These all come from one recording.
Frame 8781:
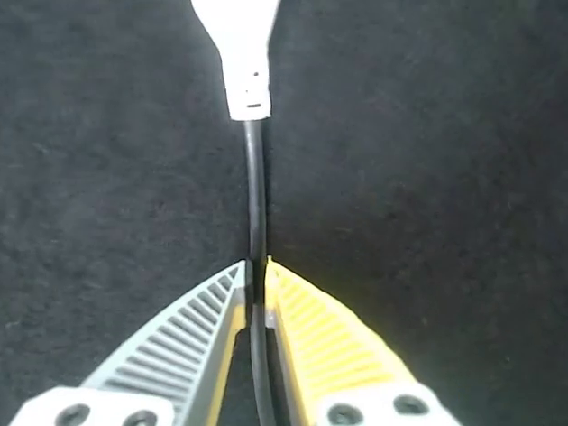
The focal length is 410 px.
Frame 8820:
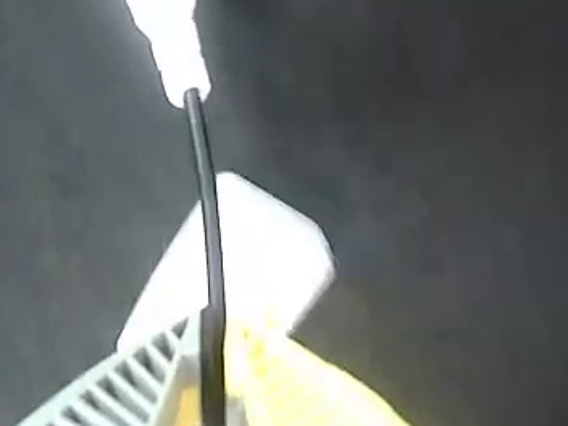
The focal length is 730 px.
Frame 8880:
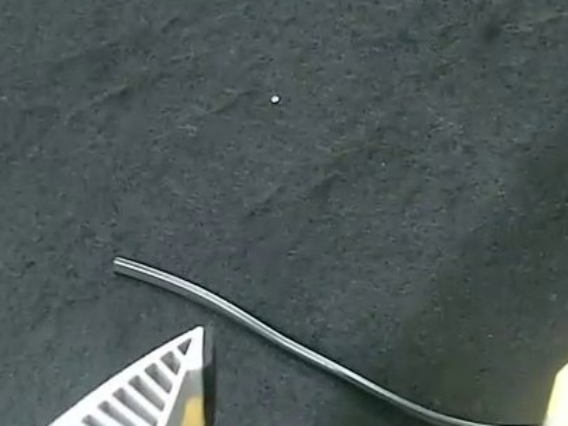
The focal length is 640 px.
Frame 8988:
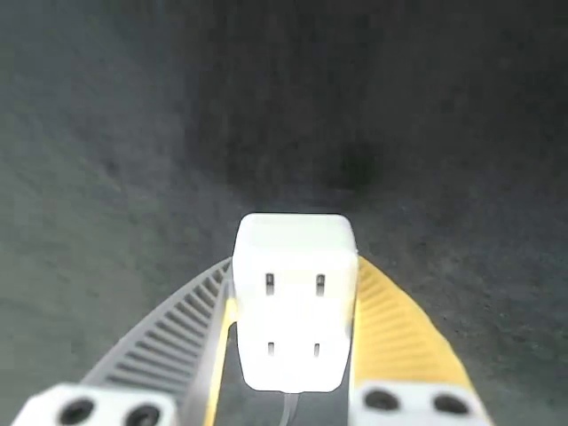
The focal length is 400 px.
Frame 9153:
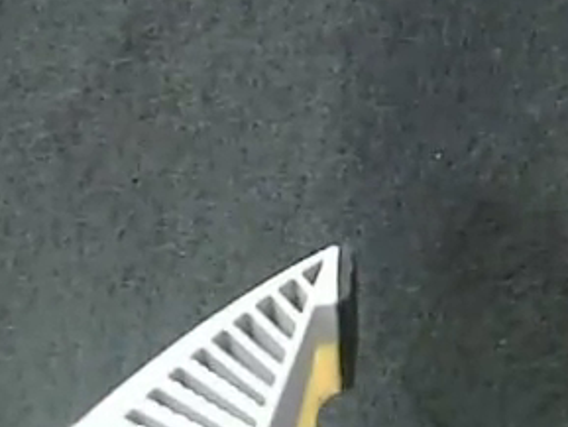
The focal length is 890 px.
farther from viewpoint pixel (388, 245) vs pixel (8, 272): pixel (8, 272)
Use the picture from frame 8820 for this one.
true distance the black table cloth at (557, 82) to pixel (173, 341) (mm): 111
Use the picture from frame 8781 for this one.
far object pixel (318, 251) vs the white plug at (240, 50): pixel (318, 251)
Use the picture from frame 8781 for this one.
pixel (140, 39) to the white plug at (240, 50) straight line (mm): 33
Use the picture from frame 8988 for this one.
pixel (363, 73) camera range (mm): 135
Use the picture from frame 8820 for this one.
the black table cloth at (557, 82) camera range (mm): 174
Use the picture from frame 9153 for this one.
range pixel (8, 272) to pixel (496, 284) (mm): 92
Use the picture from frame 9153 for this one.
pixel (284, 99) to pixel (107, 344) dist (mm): 55
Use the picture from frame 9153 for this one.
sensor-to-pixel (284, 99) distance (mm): 155
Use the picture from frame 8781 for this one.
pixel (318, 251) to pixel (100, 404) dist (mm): 103
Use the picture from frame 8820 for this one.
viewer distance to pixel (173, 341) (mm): 118
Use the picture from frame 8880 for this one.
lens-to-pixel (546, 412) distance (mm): 162
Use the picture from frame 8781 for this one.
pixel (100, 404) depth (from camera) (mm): 72
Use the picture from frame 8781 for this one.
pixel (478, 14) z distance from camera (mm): 137
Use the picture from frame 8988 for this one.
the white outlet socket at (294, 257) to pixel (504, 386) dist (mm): 120
